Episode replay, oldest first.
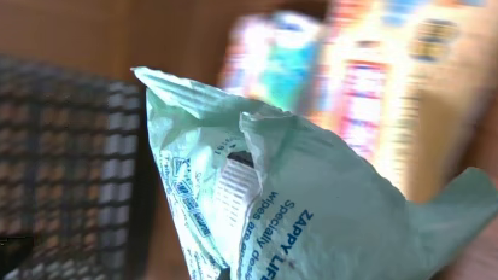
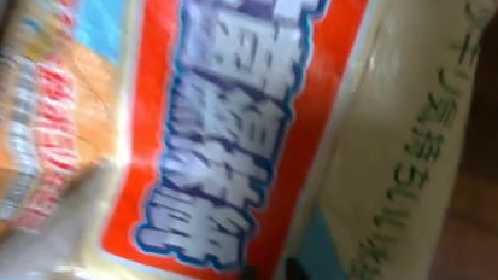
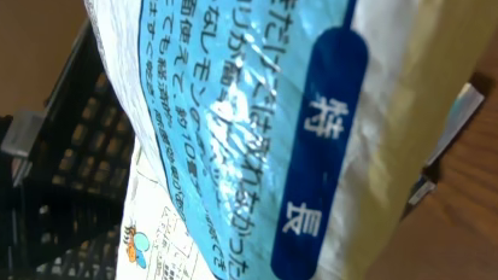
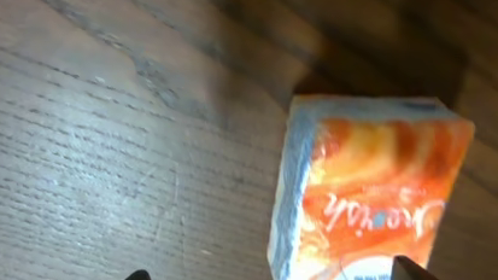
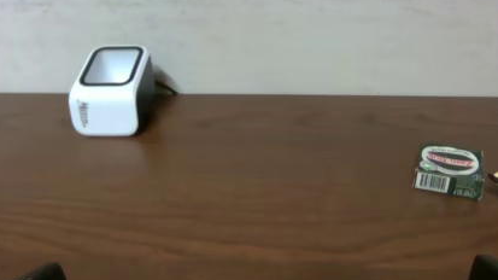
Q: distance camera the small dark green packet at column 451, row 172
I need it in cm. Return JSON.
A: {"result_cm": 38.7}
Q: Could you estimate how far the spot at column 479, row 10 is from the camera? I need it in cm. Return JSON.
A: {"result_cm": 55.2}
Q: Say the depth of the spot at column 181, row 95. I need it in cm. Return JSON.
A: {"result_cm": 64.3}
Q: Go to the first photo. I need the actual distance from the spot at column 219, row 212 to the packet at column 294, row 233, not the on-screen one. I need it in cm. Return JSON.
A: {"result_cm": 3.1}
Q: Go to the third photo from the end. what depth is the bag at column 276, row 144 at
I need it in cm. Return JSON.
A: {"result_cm": 6.4}
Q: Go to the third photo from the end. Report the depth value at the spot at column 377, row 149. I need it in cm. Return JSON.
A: {"result_cm": 6.2}
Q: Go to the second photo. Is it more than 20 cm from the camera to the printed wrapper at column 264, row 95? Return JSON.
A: {"result": false}
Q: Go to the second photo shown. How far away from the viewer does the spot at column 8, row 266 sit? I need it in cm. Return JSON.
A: {"result_cm": 9.5}
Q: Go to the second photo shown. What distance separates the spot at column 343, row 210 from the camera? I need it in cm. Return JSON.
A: {"result_cm": 8.9}
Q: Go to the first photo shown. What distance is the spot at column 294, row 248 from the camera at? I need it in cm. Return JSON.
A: {"result_cm": 7.1}
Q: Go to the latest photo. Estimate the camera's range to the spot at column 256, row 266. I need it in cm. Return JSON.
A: {"result_cm": 31.4}
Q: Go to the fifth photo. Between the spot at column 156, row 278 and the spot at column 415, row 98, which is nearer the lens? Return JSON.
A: {"result": "spot at column 156, row 278"}
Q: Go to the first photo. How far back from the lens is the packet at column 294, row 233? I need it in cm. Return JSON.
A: {"result_cm": 7.2}
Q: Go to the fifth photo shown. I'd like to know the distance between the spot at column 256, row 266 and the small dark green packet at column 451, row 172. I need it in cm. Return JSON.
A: {"result_cm": 22.3}
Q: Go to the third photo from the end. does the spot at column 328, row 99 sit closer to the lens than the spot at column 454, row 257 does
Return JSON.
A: {"result": true}
